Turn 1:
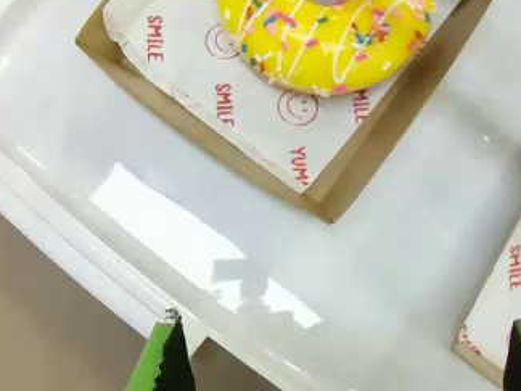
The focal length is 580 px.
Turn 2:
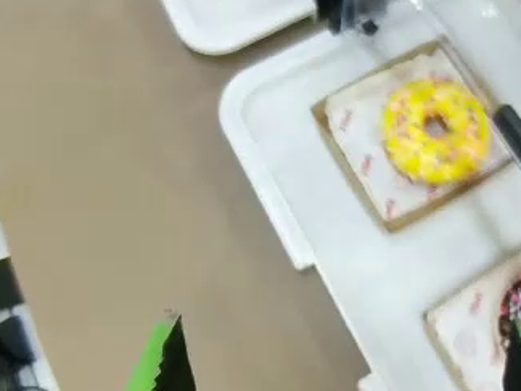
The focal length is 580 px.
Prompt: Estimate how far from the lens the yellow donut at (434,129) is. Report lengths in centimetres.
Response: 48.9 cm.

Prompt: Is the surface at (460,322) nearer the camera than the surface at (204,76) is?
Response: Yes.

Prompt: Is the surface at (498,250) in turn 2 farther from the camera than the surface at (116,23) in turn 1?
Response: Yes.

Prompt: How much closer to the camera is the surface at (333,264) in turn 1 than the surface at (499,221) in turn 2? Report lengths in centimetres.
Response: 22.5 cm.

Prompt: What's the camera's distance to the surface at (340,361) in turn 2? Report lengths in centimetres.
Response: 46.7 cm.

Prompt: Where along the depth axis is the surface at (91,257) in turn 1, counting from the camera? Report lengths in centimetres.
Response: 22.8 cm.

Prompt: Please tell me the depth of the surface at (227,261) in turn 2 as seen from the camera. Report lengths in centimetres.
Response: 50.1 cm.

